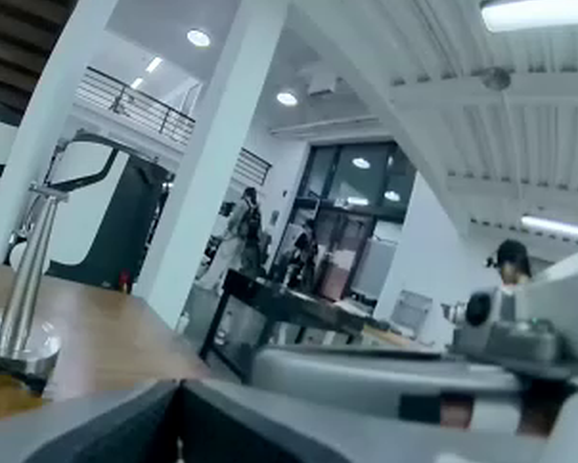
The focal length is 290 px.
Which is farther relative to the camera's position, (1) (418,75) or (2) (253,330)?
(1) (418,75)

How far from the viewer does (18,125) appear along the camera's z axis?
1.215 meters

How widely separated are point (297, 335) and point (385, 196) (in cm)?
490.1

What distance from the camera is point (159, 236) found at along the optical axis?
52.41 inches

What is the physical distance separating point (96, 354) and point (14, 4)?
8.223 ft

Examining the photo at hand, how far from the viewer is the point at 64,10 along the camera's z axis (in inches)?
53.82

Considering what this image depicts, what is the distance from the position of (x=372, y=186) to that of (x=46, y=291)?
631.9 cm

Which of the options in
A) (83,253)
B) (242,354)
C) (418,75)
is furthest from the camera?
(418,75)

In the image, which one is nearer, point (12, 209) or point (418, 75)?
point (12, 209)

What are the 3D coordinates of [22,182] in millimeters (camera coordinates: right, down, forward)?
(-1219, -253, 950)

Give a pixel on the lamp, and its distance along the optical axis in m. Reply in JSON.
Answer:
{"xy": [25, 289], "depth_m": 0.260}

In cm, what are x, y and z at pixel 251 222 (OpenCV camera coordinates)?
(-45.1, -10.8, 362.0)

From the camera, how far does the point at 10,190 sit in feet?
2.853

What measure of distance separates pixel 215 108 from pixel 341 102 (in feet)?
17.251

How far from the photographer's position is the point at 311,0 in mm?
1691

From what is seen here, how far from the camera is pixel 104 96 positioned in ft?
16.729

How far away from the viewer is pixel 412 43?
1.971m

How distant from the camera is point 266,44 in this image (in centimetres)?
147.5
